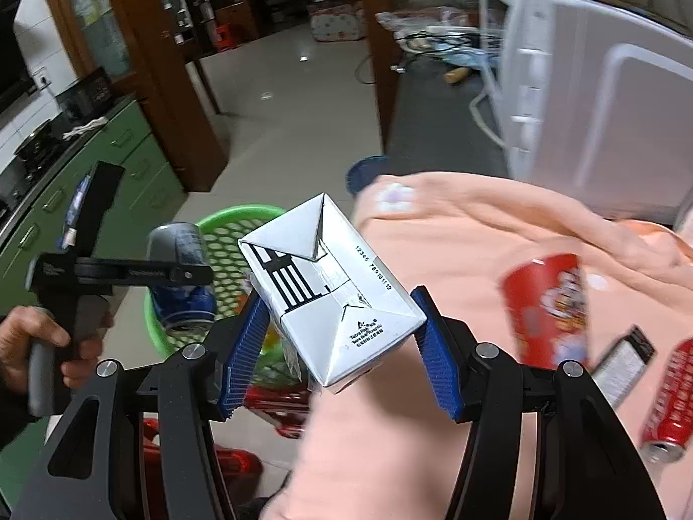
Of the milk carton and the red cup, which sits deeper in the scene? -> the red cup
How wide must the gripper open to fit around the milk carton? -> 0.043 m
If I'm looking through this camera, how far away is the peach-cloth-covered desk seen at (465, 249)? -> 0.303 m
